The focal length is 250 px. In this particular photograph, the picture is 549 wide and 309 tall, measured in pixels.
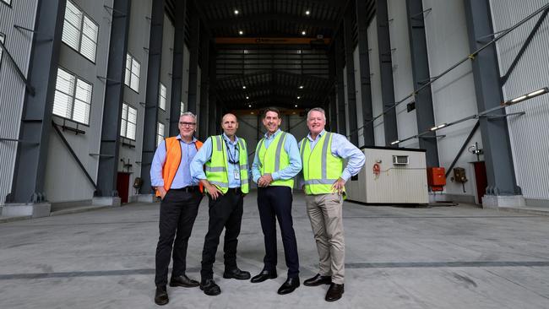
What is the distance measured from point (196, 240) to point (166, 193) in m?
2.72

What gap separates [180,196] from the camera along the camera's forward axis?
2691mm

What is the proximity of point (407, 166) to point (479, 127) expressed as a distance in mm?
3469

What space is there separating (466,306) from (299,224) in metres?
4.57

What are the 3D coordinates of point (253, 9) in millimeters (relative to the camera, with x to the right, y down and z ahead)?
(-2240, -15678, 27094)

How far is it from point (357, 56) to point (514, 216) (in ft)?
70.7

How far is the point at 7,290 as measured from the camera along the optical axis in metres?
2.71

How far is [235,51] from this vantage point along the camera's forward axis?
3244 centimetres

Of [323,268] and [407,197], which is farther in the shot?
[407,197]

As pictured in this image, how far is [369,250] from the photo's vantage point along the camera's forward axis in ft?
13.5

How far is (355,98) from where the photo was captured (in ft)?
86.2

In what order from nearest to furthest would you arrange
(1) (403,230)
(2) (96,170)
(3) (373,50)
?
(1) (403,230) → (2) (96,170) → (3) (373,50)

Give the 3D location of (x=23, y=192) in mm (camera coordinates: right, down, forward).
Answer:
(-8862, 1326, 8828)

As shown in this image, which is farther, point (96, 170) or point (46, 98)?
point (96, 170)

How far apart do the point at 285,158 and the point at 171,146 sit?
4.29 feet

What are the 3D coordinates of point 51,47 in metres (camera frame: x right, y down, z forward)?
(-8.41, -4.04, 9.46)

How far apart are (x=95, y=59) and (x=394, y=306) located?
16.1 m

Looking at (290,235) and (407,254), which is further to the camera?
(407,254)

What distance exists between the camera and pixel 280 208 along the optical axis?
2.77 metres

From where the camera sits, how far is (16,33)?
29.4 ft

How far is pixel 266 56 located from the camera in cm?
3238

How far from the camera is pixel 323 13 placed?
27.4 m

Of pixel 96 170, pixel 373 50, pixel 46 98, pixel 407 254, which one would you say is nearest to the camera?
pixel 407 254
